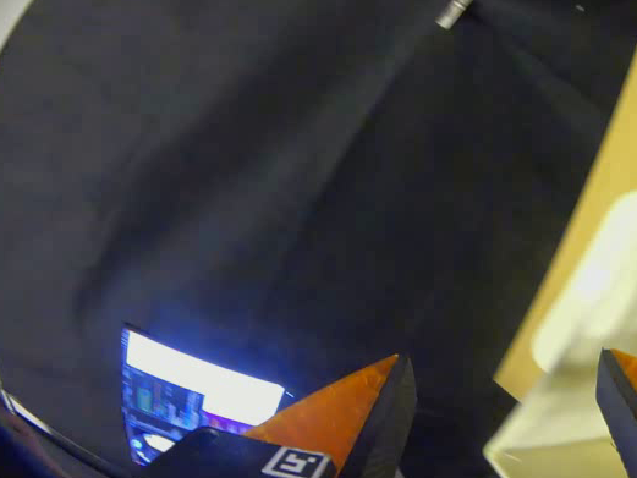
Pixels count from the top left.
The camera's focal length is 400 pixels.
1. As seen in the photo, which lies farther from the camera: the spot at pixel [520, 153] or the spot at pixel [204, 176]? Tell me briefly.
The more distant is the spot at pixel [204, 176].
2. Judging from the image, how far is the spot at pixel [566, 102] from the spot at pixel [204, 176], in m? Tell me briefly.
They're about 0.870 m apart.
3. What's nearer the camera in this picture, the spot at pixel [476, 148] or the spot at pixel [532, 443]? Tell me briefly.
The spot at pixel [532, 443] is in front.
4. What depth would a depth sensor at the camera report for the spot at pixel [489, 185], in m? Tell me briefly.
Estimated at 0.812 m.
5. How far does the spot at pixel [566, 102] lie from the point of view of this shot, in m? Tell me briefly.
It's about 0.737 m away.
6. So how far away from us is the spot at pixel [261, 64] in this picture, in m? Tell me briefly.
0.838 m from the camera.
